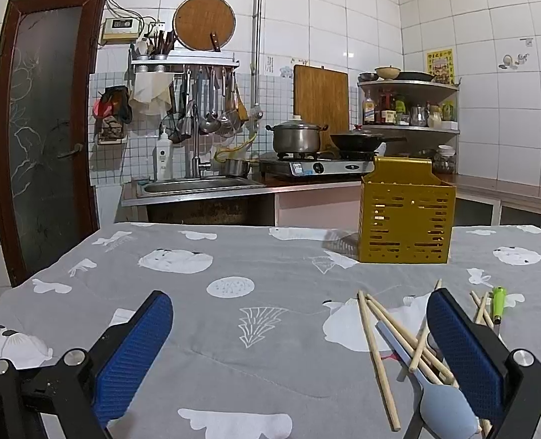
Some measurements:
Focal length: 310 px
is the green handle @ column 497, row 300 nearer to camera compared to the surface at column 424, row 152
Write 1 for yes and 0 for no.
1
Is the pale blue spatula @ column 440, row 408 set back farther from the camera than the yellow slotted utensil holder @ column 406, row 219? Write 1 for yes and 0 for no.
0
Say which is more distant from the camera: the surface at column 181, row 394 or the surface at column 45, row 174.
I'd go with the surface at column 45, row 174.
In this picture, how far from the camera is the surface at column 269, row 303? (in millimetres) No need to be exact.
Looks like 357 millimetres.
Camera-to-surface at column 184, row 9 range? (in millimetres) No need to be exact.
Somewhere near 1405 millimetres.
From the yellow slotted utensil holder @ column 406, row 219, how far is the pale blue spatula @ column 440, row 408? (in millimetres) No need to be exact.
I'd say 327 millimetres.
